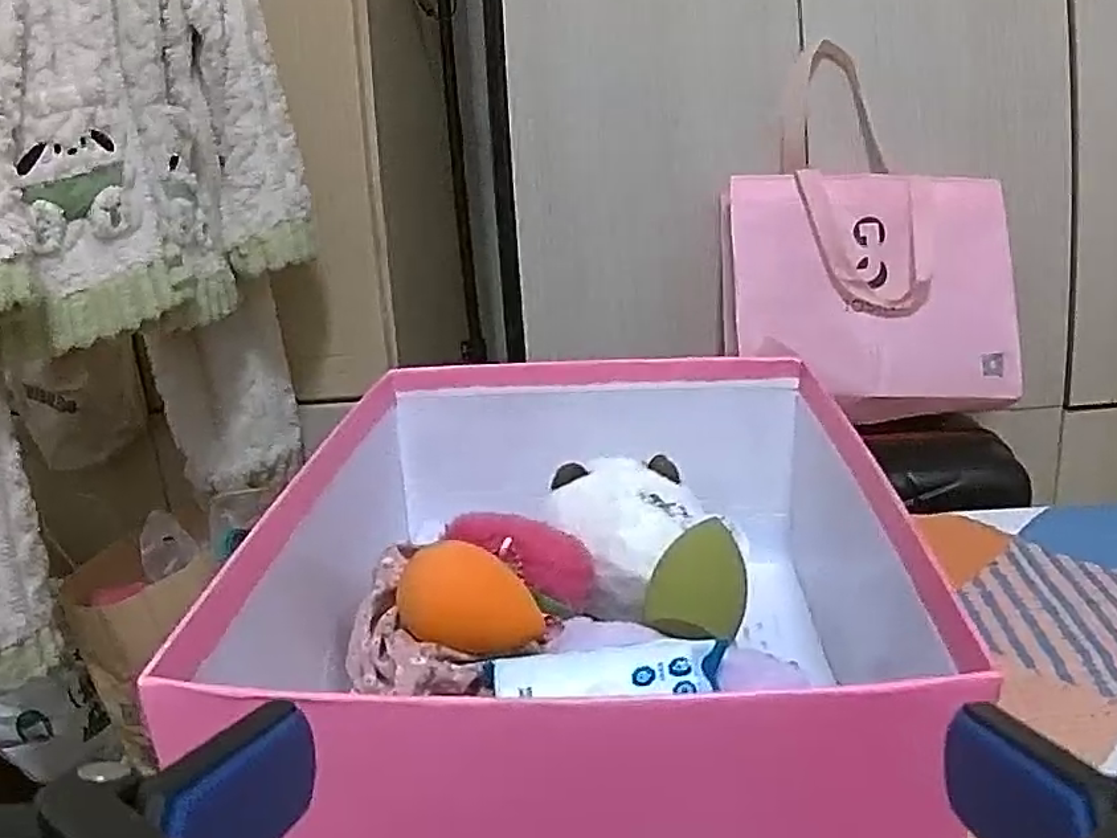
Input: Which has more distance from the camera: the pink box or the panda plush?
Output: That would be the panda plush.
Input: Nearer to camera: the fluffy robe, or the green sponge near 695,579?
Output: The green sponge is closer to the camera.
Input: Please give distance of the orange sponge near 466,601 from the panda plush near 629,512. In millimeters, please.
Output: Best guess: 100 mm.
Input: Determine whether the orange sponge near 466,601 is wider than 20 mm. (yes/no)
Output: Yes.
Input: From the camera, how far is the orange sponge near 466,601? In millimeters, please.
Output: I'd estimate 342 mm.
